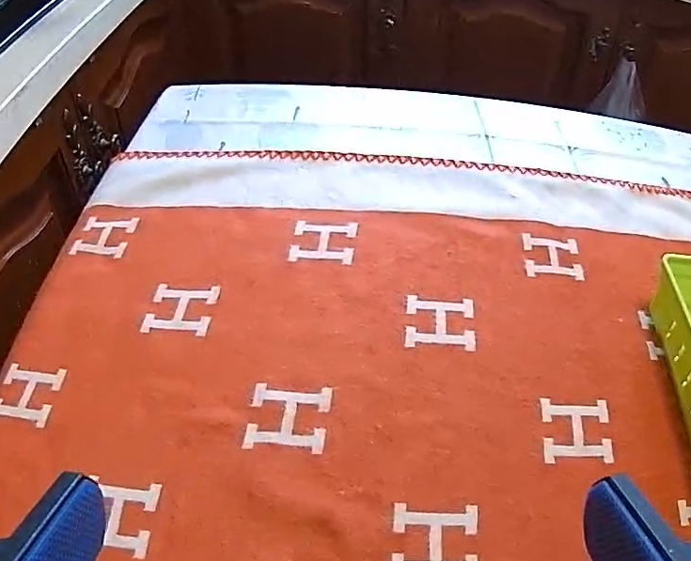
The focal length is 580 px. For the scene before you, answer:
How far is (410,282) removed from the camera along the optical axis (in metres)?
0.404

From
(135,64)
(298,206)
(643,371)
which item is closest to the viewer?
(643,371)

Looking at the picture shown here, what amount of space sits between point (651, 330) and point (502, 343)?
12.0cm

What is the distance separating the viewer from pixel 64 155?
55.1 centimetres

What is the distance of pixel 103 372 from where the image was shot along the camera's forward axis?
1.135 feet

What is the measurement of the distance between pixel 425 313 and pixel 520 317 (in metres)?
0.067

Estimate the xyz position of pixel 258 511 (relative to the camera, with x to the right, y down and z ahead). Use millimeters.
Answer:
(-47, 123, 288)

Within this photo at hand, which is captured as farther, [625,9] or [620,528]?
[625,9]

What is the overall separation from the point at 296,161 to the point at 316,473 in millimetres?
288

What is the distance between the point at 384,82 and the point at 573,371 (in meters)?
0.725

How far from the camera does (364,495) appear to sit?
29.7 cm

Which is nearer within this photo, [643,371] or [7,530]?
[7,530]

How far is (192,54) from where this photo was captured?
918 millimetres

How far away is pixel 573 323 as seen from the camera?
1.250ft

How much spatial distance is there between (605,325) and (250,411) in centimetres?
25.0

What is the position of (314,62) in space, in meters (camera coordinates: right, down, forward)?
(-0.051, -0.370, 0.932)

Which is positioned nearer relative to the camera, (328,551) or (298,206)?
(328,551)

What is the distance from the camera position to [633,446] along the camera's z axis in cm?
31.6

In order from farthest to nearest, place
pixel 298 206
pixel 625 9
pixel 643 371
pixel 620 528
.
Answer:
pixel 625 9 → pixel 298 206 → pixel 643 371 → pixel 620 528

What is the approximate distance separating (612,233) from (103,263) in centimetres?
40.8

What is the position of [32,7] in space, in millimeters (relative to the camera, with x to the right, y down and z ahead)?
(-374, -336, 569)

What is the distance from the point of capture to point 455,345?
0.367 metres

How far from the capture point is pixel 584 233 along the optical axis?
1.458ft
